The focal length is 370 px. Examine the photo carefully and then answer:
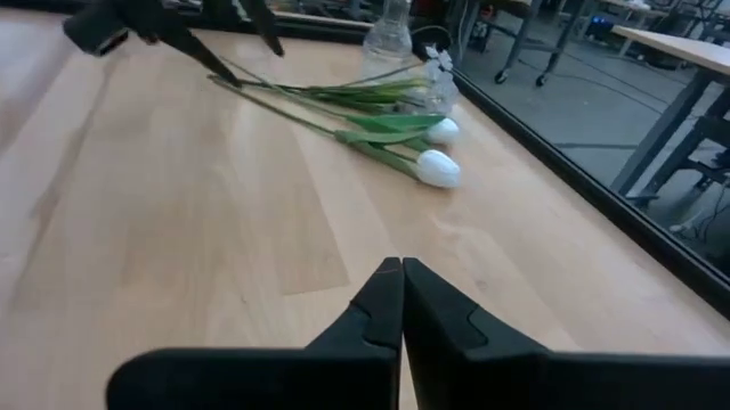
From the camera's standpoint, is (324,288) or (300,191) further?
(300,191)

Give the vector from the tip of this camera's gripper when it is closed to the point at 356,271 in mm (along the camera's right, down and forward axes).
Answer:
(-18, 28, 155)

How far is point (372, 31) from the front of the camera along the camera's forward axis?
51.6cm

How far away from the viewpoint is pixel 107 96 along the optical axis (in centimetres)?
38.1

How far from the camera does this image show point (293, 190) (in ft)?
1.056

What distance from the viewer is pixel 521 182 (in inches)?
16.37

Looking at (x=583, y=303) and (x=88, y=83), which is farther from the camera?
(x=88, y=83)

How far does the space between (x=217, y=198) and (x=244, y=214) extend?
0.096 ft

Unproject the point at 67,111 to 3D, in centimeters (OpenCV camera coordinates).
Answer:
(-28.5, -9.1, 34.6)

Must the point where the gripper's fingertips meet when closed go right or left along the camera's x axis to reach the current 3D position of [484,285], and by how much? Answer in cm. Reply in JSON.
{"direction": "right", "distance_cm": 7.9}

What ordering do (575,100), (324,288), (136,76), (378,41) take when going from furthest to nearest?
(575,100) > (378,41) > (136,76) > (324,288)

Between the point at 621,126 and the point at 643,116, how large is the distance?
2.211ft

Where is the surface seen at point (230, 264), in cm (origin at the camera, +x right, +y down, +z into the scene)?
(-9.1, 3.9, 24.6)

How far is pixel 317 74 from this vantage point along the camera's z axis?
55.1cm

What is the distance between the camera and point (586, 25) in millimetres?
5279

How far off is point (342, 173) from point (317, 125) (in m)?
0.090

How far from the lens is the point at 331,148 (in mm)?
390

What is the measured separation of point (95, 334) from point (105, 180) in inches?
5.52

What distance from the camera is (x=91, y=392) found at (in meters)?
0.172

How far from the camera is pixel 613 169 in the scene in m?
2.646

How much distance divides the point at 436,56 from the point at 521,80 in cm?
399.6

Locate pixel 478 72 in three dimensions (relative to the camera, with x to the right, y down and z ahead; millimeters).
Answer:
(1164, -1402, 3811)

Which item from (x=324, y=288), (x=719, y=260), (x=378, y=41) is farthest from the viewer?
(x=719, y=260)

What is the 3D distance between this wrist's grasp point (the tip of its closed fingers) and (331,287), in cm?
14.8

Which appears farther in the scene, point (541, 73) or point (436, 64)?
point (541, 73)

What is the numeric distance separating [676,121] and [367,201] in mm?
2245

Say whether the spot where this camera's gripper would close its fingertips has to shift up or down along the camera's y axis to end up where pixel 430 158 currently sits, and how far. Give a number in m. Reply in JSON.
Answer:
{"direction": "up", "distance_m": 0.065}
